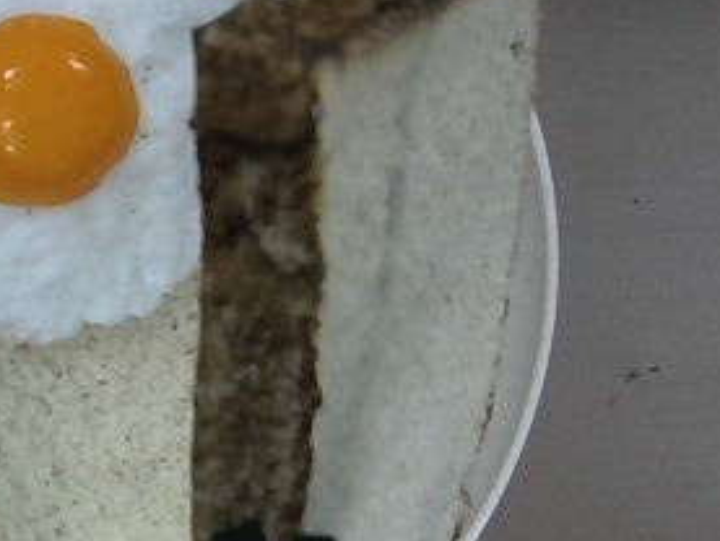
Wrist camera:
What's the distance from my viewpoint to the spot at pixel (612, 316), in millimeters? Seen from the camera, the spot at pixel (612, 316) lies at a depth of 317 millimeters.
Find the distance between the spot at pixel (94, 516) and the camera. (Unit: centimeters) The distance between the lens and the spot at pixel (94, 516) is 25 centimeters.
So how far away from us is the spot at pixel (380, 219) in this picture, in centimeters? From the viewpoint of this photo, the spot at pixel (380, 219) is 15 centimeters away.
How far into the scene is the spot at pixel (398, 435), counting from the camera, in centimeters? The distance between the lens and the spot at pixel (398, 435) is 17 centimeters.
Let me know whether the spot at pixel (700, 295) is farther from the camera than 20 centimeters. Yes
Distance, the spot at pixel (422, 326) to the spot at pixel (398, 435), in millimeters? The estimated distance from the spot at pixel (398, 435) to the spot at pixel (422, 326) is 16 millimeters.
